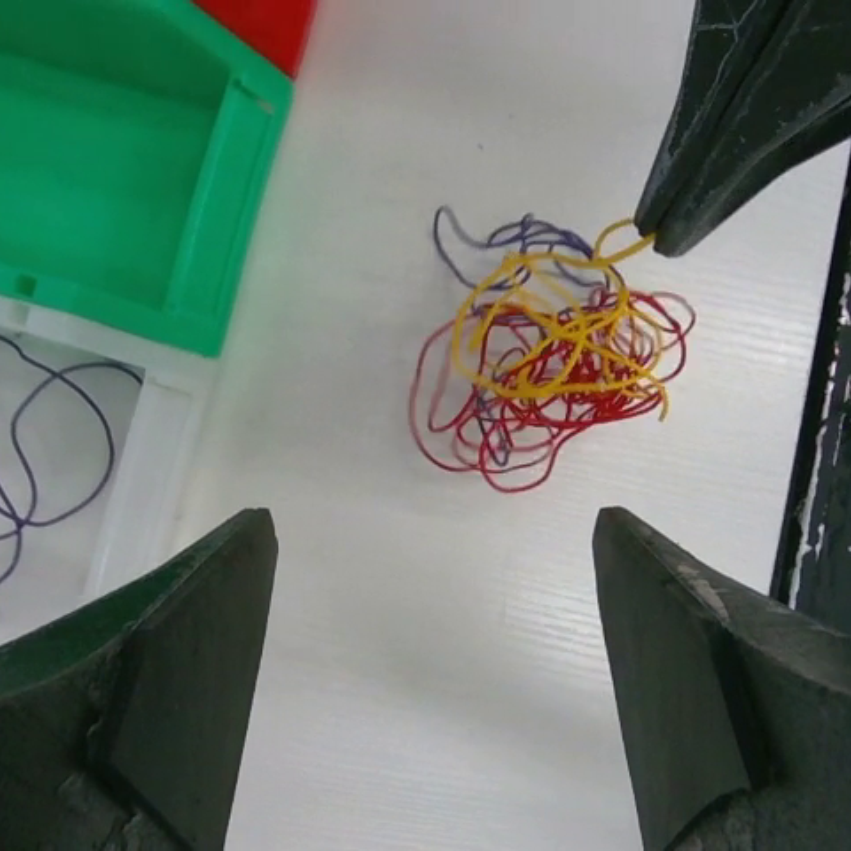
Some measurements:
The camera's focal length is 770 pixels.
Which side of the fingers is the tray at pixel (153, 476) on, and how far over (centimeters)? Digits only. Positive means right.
-11.3
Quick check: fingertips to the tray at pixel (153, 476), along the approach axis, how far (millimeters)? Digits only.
99
